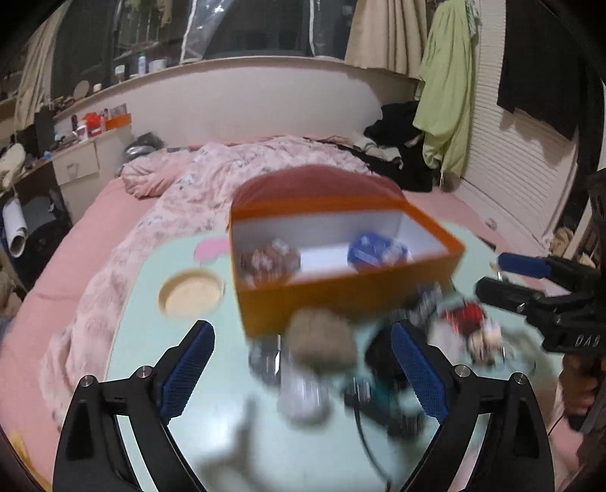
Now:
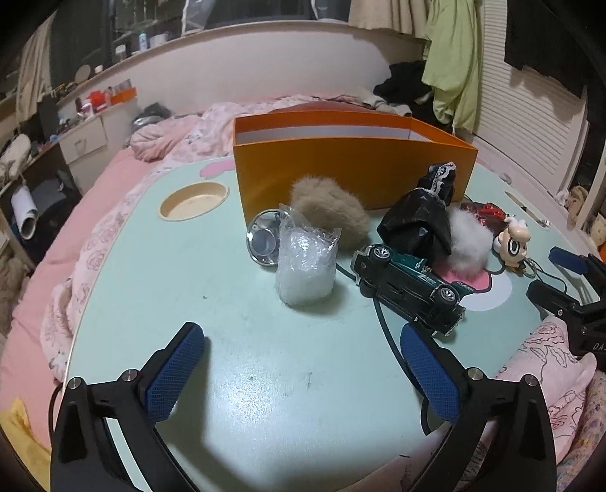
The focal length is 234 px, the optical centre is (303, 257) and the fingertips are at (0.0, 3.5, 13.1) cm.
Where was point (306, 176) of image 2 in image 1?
[302, 309]
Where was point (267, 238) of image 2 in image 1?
[267, 361]
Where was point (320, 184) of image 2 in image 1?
[315, 319]
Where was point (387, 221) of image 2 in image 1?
[372, 356]
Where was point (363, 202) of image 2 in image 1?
[352, 317]
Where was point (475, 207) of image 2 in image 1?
[454, 312]
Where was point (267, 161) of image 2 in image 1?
[267, 300]
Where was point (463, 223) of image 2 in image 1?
[439, 342]
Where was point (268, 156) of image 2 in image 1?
[268, 297]
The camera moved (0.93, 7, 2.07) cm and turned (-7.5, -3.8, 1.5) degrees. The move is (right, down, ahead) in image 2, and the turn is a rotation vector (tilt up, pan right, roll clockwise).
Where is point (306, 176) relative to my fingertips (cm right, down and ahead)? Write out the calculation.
Match in image 1: (302, 309)
Lens distortion: small
With the camera's turn undone = (302, 309) rotated by (7.5, 3.8, -1.5) degrees = (318, 277)
Shift in y = 277 - 176 = 101 px
Pixels from centre = 277 - 257 = 20 px
Depth = (focal length * move down - pixels from centre * move ahead) / shift = (234 * 7 - 20 * 2.07) / 101 = (1638 - 41.4) / 101 = 1596.6 / 101 = 15.8 cm
Right of the camera ~ 0.2 cm
Down from the camera ~ -5.8 cm
From the fingertips = (right, down, depth) - fingertips = (0.2, -5.8, 15.8) - (0.0, 3.5, 13.1) = (0.2, -9.3, 2.7) cm
Would the fingertips close on that exact spot? no
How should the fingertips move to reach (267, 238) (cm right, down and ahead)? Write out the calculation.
Match in image 1: (267, 361)
Lens distortion: too large to triangulate
Depth by eye ~ 13.8 cm
Right of the camera = (x - centre x) * depth / focal length = (267 - 303) * 13.8 / 234 = -2.1 cm
Down from the camera = (y - centre y) * depth / focal length = (238 - 257) * 13.8 / 234 = -1.1 cm
From the fingertips = (right, down, depth) - fingertips = (-2.1, -1.1, 13.8) - (0.0, 3.5, 13.1) = (-2.1, -4.6, 0.7) cm
Would the fingertips close on that exact spot? no
